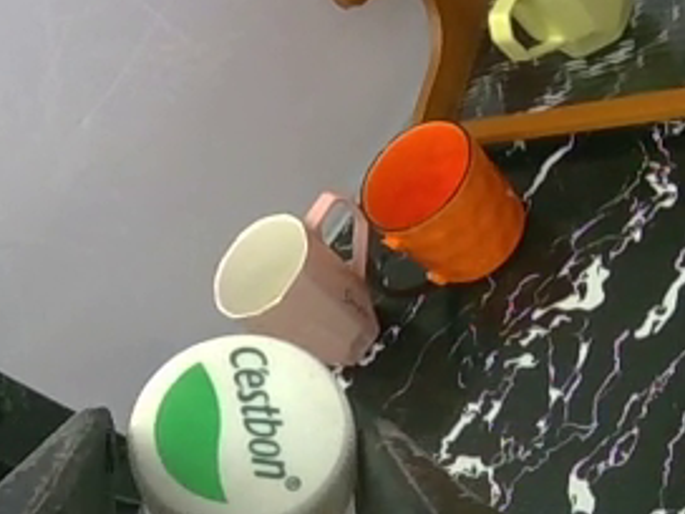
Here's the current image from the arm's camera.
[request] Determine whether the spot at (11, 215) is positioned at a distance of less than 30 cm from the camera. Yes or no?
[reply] no
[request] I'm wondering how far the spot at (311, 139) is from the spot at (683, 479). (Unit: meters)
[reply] Somewhere around 0.43 m.
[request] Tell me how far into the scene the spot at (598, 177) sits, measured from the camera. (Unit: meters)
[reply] It's 0.70 m away.
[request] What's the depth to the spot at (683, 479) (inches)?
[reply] Looks like 22 in.
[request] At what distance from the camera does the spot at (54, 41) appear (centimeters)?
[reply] About 71 cm from the camera.
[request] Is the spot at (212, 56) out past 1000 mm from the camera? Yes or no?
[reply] no
